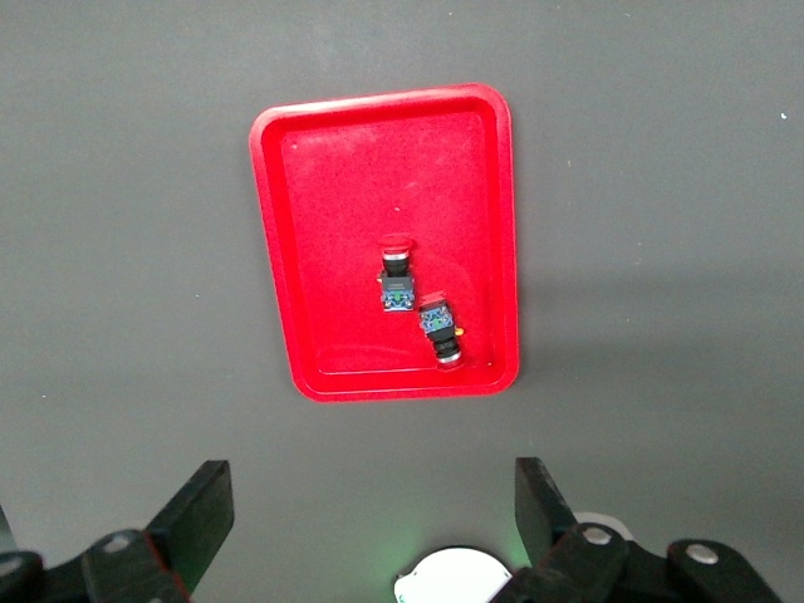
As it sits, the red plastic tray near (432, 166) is 2.4 centimeters tall.
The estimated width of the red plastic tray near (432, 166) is 27.0 centimeters.
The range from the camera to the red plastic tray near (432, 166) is 51.6 centimeters.
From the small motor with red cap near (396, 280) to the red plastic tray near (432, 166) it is 12.7 centimeters.
